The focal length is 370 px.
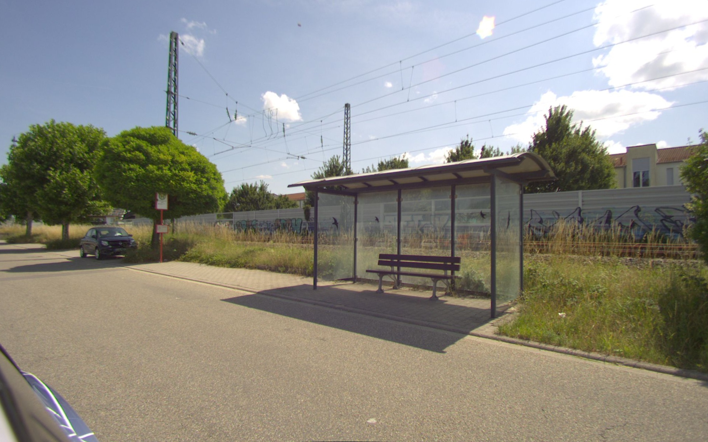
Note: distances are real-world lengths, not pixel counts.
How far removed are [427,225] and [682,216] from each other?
1495cm

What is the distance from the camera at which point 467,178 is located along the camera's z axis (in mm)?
7433

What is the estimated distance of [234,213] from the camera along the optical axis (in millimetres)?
54312

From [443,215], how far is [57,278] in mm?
23614

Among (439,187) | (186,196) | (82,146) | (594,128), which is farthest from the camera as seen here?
(82,146)

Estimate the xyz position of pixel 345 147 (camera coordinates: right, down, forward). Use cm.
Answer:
(-24, -644, 3361)

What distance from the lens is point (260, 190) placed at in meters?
56.3

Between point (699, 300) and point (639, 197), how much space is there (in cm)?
1975

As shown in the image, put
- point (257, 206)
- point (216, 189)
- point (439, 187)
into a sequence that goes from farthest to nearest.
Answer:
point (257, 206), point (216, 189), point (439, 187)

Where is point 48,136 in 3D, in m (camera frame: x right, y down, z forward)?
(-21.76, -5.91, 26.71)

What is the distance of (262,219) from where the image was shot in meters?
44.5

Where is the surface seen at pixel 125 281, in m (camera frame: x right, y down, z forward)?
(-6.43, 1.72, 10.59)

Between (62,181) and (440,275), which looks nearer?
(440,275)

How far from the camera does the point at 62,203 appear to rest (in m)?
26.4

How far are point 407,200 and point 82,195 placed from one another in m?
27.0

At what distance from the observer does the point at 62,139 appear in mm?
26923

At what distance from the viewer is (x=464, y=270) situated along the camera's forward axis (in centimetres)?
737

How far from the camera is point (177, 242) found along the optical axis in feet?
60.3

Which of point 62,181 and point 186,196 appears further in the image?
point 62,181

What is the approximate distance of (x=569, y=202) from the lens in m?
22.5

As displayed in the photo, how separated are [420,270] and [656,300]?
4.36m

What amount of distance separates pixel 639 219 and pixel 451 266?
19.0m

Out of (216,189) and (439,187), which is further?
(216,189)
